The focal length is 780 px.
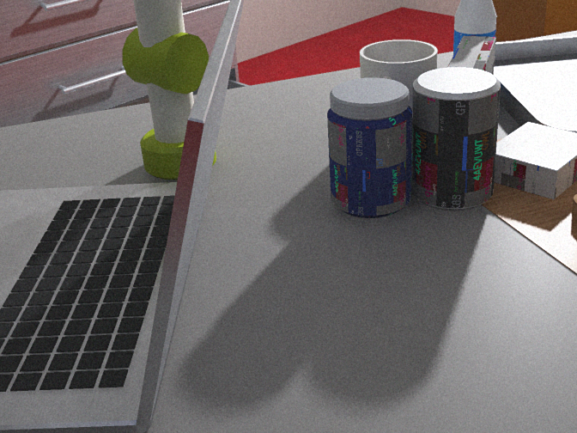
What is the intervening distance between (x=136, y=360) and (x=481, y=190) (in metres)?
0.337

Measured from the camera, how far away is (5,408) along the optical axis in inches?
19.21

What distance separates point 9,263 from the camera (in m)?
0.642

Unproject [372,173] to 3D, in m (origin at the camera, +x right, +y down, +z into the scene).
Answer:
(0.071, -0.036, 0.665)

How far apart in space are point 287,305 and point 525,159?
0.900ft

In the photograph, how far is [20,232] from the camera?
2.253 ft

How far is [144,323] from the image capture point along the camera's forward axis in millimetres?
557

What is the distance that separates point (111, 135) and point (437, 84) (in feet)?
1.345

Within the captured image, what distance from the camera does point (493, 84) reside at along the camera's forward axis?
2.138ft

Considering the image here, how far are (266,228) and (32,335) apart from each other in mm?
224

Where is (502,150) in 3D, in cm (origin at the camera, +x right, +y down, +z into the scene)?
(20.0, -6.1, 72.6)

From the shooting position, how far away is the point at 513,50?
1030mm

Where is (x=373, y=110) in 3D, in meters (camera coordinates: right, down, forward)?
(0.070, -0.087, 0.640)

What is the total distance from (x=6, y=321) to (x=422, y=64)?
1.486 ft

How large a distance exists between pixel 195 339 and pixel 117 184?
0.281 meters

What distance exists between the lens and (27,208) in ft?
2.384

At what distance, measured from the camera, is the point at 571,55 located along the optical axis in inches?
40.67

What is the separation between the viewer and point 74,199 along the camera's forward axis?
73.6 centimetres
